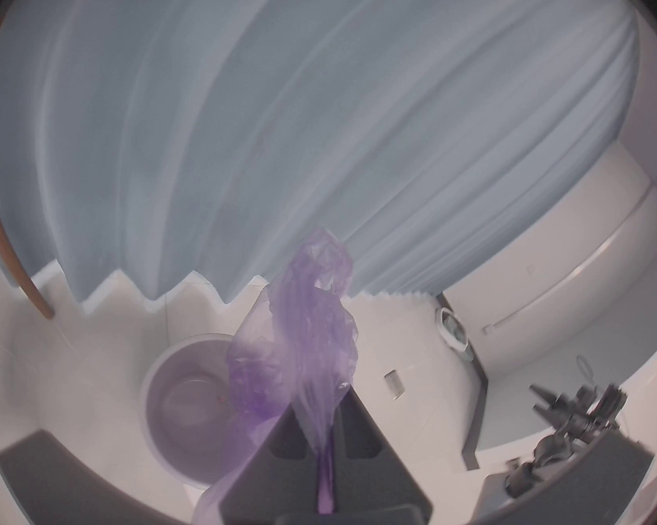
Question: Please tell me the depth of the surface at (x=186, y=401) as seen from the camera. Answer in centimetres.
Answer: 31.4

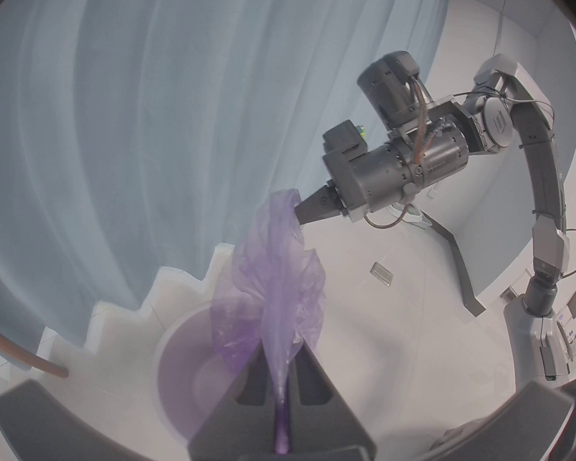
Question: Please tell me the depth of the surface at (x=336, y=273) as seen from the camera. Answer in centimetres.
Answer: 72.2

